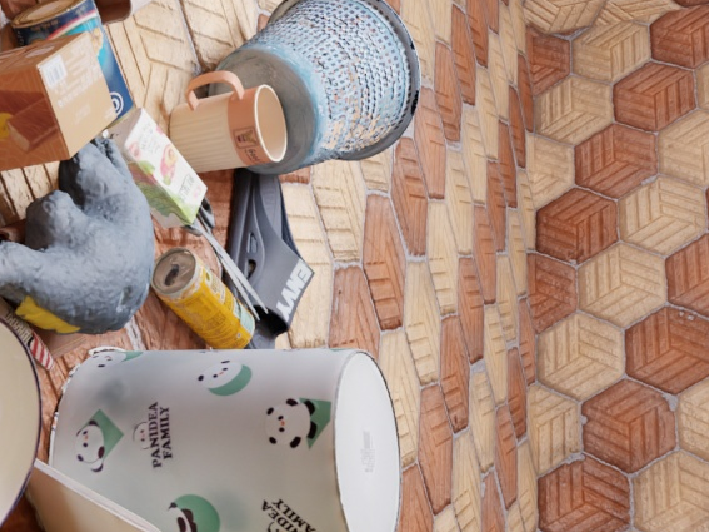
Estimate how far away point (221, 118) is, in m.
1.205
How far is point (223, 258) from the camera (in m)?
1.229
